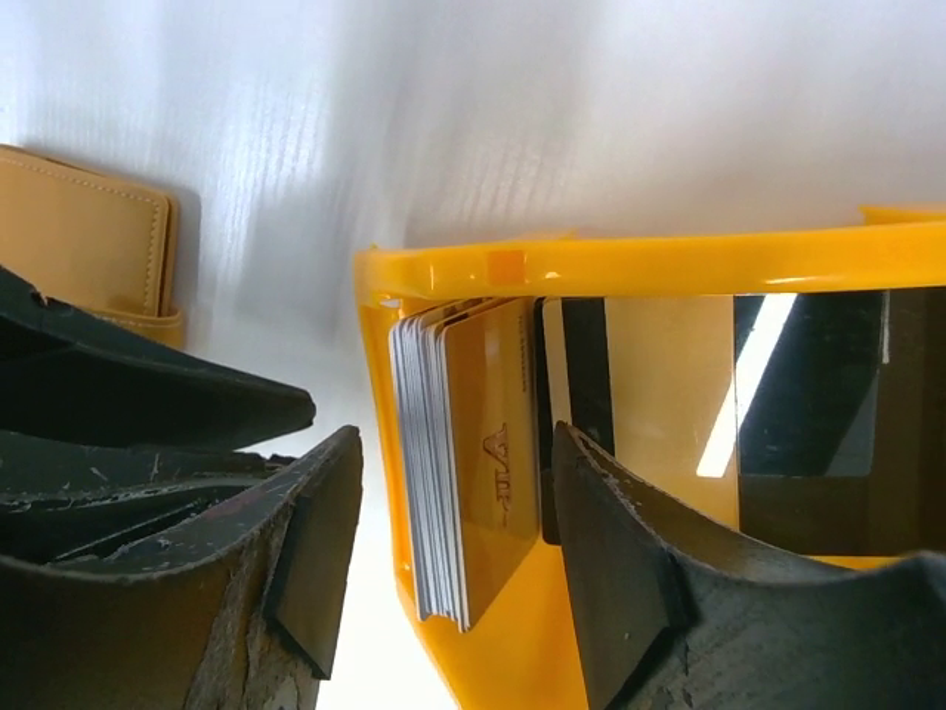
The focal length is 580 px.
**How close are the fingertips to the wallet located at column 90, row 235, distance-wise? Report lengths in centimetres. Round it. Answer in a sentence.**
The distance separating the wallet located at column 90, row 235 from the fingertips is 16 cm.

